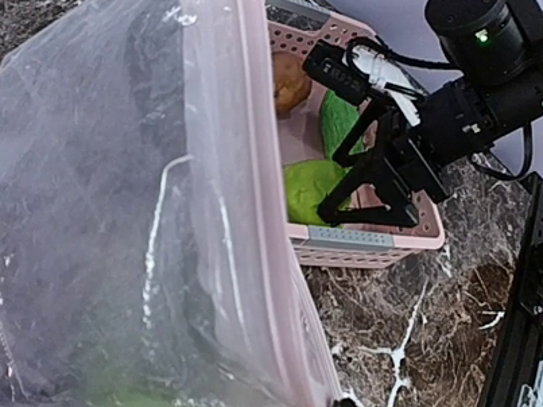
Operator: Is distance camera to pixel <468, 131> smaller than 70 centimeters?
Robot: Yes.
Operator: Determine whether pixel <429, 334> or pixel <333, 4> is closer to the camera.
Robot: Pixel <429, 334>.
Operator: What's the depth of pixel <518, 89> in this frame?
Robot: 28.1 centimeters.
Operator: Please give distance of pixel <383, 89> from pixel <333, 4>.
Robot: 48.5 centimeters.
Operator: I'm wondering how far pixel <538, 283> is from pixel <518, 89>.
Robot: 37.3 centimeters.
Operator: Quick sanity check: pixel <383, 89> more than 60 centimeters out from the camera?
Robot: No.
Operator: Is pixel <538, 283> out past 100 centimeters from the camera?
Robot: No.
